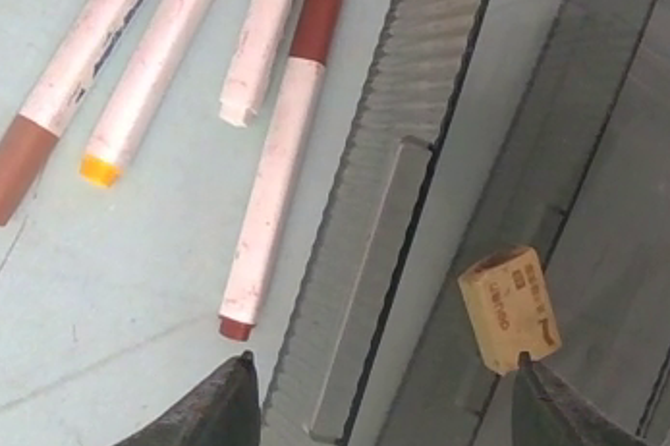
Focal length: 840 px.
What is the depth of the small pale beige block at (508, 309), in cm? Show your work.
Physical size ≈ 2.3 cm
Opposite edges: (472, 322), (548, 297)
Size in the image = √((548 − 472)² + (322 − 297)²) = 80 px
Depth = focal length × physical size ÷ size in the image = 840 × 2.3 ÷ 80 = 24.1 cm
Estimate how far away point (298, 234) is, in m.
0.281
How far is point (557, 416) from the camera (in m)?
0.112
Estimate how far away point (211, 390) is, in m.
0.123
